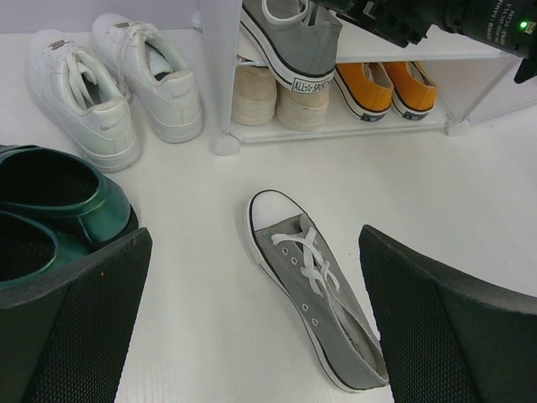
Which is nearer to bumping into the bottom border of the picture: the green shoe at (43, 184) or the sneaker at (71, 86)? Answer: the green shoe
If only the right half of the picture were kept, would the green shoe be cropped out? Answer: yes
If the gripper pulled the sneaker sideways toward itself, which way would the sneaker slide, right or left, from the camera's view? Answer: right
